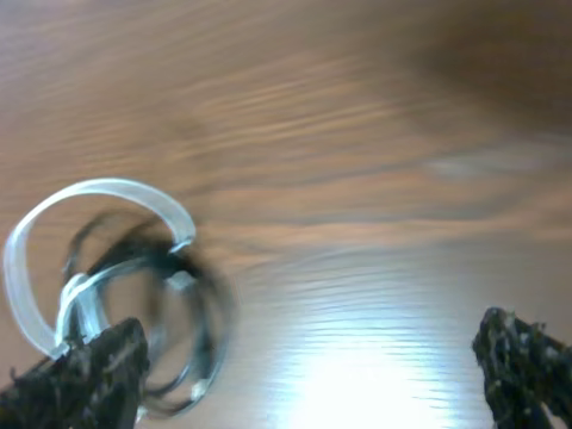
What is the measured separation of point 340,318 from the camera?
238 mm

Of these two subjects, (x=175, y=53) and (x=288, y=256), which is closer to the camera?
(x=288, y=256)

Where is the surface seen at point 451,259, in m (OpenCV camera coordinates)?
(0.092, 0.025, 0.212)

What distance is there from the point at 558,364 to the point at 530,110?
17.1cm

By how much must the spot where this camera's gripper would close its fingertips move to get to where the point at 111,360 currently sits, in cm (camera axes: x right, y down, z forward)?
(-4.0, -0.4, -1.3)

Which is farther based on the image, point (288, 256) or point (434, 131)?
point (288, 256)

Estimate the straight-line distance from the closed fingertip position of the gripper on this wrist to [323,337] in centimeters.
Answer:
15.5

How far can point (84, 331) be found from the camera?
314 millimetres

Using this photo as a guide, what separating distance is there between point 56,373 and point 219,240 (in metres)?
0.201

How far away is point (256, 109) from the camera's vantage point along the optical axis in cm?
25.5

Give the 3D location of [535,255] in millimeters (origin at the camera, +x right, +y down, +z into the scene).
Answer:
(131, 22, 196)

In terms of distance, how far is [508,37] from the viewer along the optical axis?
197mm

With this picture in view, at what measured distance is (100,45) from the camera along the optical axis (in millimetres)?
304

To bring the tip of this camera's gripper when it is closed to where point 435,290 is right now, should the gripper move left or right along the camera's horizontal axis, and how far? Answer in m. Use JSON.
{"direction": "right", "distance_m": 0.081}

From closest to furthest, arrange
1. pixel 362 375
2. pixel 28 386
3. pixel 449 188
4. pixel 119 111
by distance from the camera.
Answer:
pixel 28 386 → pixel 449 188 → pixel 362 375 → pixel 119 111

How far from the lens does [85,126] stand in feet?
1.027

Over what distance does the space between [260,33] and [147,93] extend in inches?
3.83

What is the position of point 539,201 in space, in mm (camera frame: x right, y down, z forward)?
(132, -6, 194)

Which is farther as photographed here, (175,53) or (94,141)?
(94,141)

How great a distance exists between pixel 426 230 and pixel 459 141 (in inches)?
2.07

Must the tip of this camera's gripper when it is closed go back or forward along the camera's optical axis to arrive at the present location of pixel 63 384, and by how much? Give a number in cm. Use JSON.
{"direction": "back", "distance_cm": 2.7}

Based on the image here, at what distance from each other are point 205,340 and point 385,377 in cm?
12.6

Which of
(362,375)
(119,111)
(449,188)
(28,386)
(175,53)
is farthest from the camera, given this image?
(119,111)

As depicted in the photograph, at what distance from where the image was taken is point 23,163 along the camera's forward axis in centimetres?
34.1

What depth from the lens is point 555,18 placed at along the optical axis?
18.9cm

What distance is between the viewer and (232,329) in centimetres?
26.7

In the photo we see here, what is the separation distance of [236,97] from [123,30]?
114 millimetres
